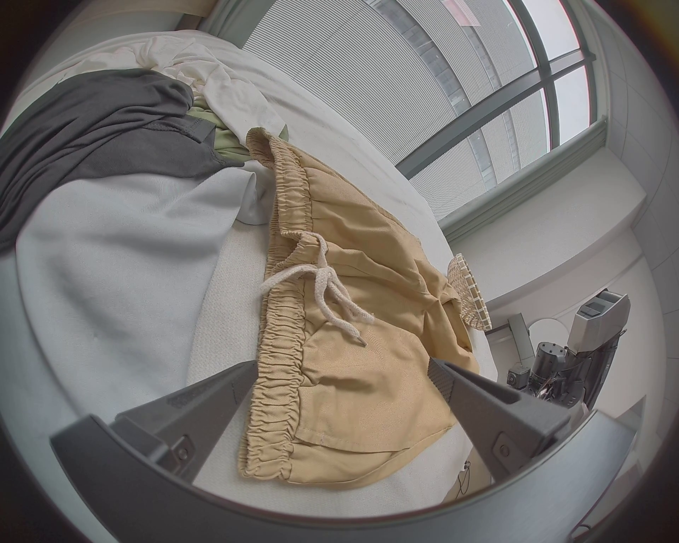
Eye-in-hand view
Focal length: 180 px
Let me know the depth of pixel [423, 414].
A) 121 millimeters B) 182 millimeters
B
Estimate the camera's range to pixel [392, 374].
A) 392 millimeters B) 86 millimeters C) 183 millimeters D) 40 millimeters
C
Is pixel [303, 112] more in the foreground than pixel [378, 241]?
A) No B) Yes
A
Okay, pixel [417, 237] versus pixel [476, 250]: which one's closer to the camera?
A) pixel [417, 237] B) pixel [476, 250]
A
What is the depth value of pixel [205, 206]?
A) 65 millimeters B) 108 millimeters
B
